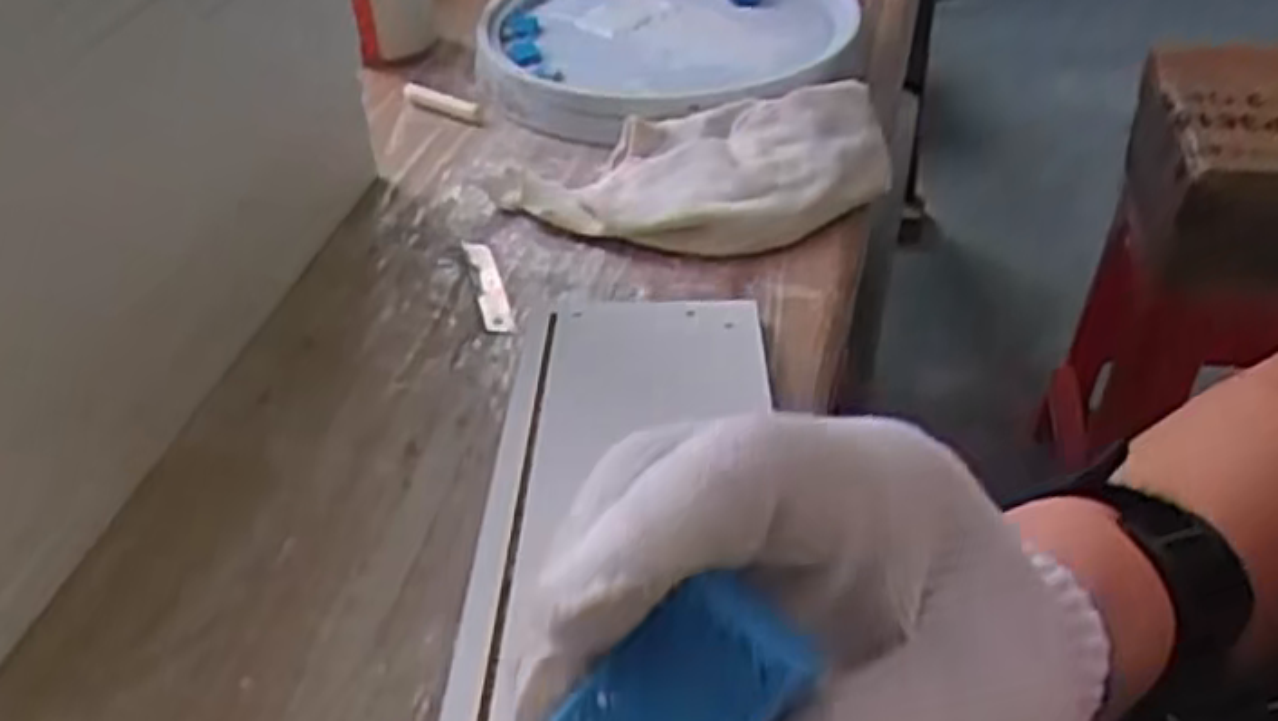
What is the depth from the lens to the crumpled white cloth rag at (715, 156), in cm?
82.9
